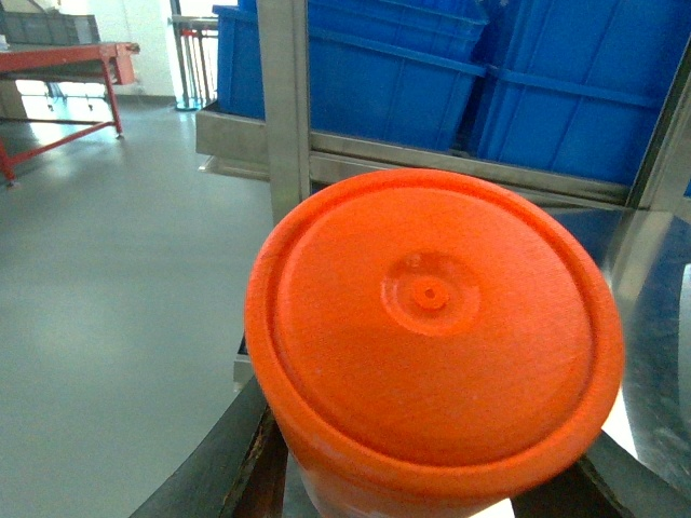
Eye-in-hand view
[request] If I'm looking through this camera, how far away is the surface at (324, 234)? A rough figure will do.
[reply] around 7 cm
[request] So how far away from us is the surface at (312, 84) in this picture? A rough figure will do.
[reply] around 77 cm
[request] Is the surface at (484, 258) farther from the camera than the surface at (305, 152), or is it the other way around?
[reply] the surface at (305, 152)
[request] The surface at (534, 200) — depth? A rough figure will do.
[reply] around 75 cm
[request] Under 160 cm from the camera, the surface at (451, 134)? True or false?
[reply] true
[request] Depth reading at the surface at (343, 351)? A rough figure will do.
[reply] around 6 cm
